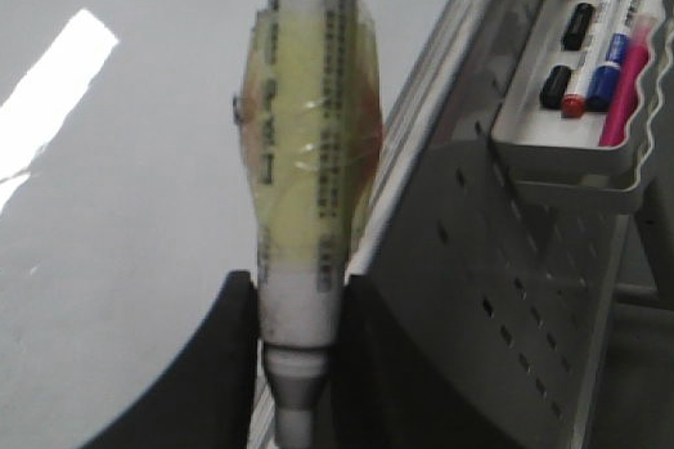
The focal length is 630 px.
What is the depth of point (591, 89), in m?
0.44
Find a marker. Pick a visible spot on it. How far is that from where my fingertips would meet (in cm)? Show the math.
Where the fingertips would meet: pixel (298, 320), depth ~ 11.6 cm
Marker: pixel (306, 10), depth ~ 10.8 cm
Forward = object depth - fingertip depth = 10.8 - 11.6 = -0.8 cm
Right of the fingertips ~ 0.1 cm
Down from the fingertips ~ -5.5 cm
Total distance = sqrt(forward**2 + right**2 + down**2) = sqrt((-0.8)**2 + 0.1**2 + (-5.5)**2) = 5.6 cm
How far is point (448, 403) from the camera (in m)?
0.07
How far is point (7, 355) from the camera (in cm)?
20.2
